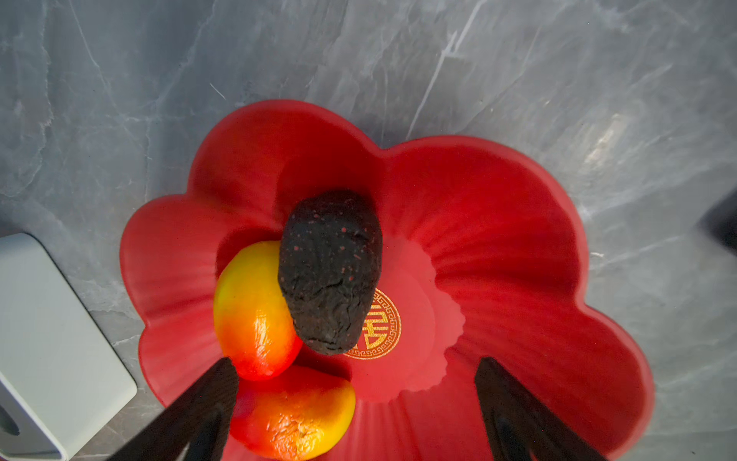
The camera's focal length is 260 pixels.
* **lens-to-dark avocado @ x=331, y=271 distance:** 10.5 cm.
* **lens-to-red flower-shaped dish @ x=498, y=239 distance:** 11.1 cm.
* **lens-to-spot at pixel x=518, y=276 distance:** 11.3 cm.
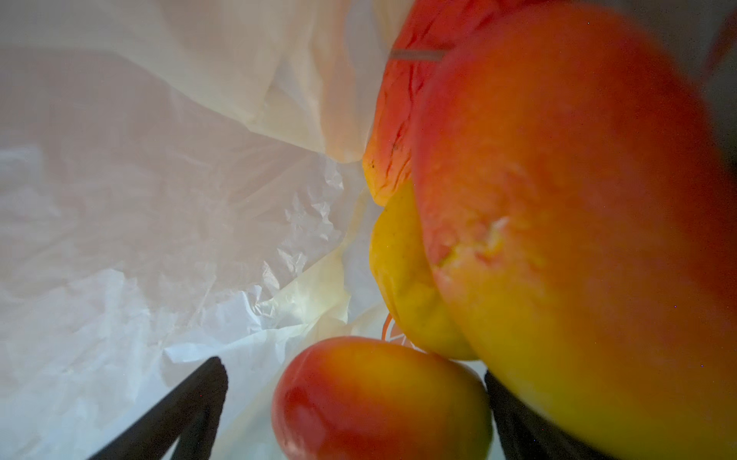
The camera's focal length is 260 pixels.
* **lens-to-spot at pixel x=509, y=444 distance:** 8.2 cm.
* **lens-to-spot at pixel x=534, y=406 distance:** 6.2 cm.
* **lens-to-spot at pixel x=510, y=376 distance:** 6.1 cm.
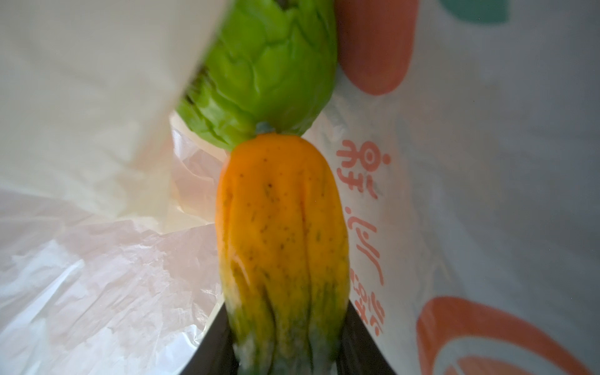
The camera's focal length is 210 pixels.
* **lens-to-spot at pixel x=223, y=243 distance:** 6.3 cm.
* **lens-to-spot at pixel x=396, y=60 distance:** 7.1 cm.
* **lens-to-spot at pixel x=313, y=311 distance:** 6.5 cm.
